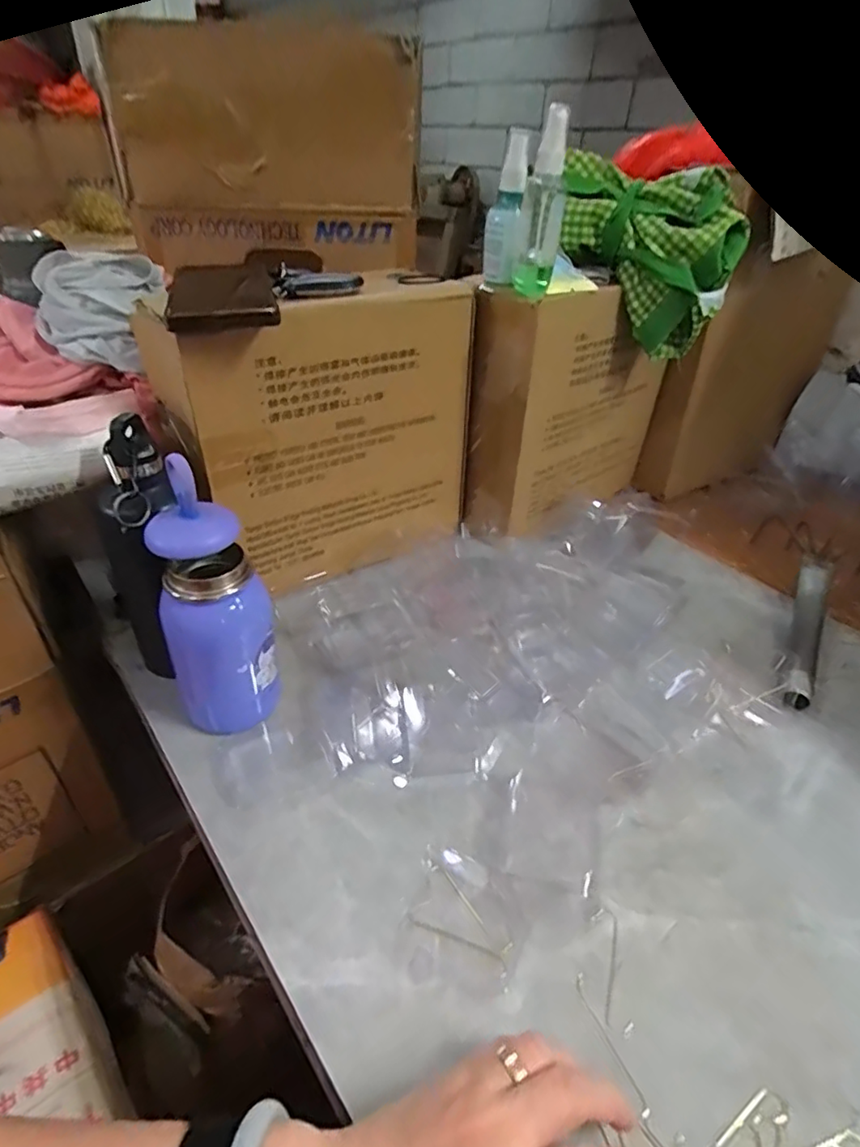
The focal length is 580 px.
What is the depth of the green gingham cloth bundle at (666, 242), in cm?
58.9
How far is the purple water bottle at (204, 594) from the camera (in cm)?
42.5
